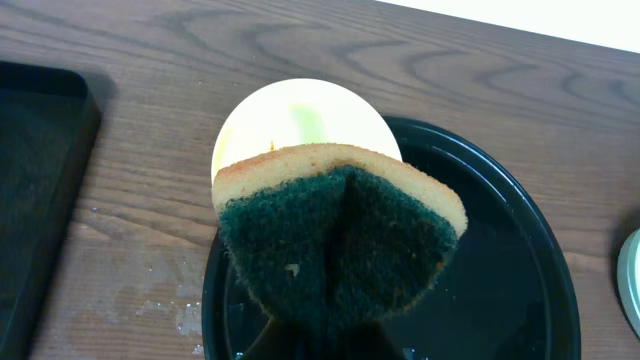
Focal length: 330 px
1. Is the sponge at <339, 240> farther from the camera than the spot at <549, 201>, or is it the other way around?
the spot at <549, 201>
2. is the spot at <596, 162> closer than 60 cm to the camera
Write 1 for yes and 0 for no.
1
3. What's the length of the vector from the spot at <453, 82> to the sponge at <339, 240>?
roughly 41.6 cm
4. Farther one, the spot at <505, 53> or the spot at <268, 199>?
the spot at <505, 53>
5. Tell me whether the spot at <453, 82> is closer to the camera than the spot at <61, 225>. Write 1 for yes and 0 for no.
0
6. How far back from the lens is the spot at <83, 252>?
roughly 27.9 cm
7. If you stretched a string from the spot at <268, 199> straight to the spot at <505, 53>, how long would it be?
roughly 51.7 cm
